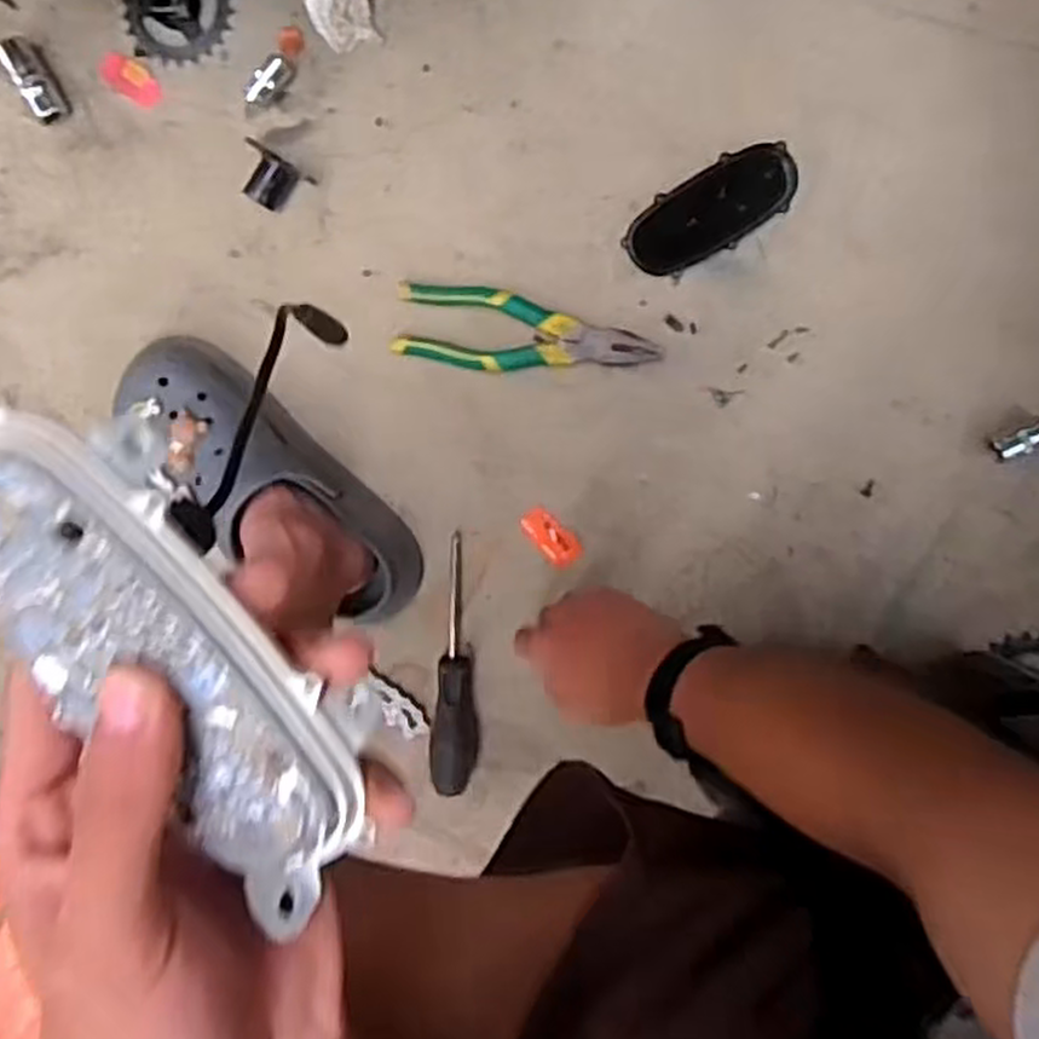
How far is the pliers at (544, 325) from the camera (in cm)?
70.9
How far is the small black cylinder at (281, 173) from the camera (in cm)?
71.8
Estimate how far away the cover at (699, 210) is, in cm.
69.2
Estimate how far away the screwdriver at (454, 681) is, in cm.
73.2
